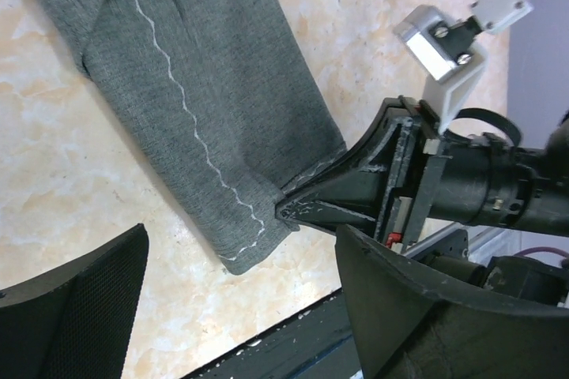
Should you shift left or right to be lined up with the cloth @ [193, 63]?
left

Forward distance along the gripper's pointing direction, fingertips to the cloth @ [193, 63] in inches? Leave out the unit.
6.2

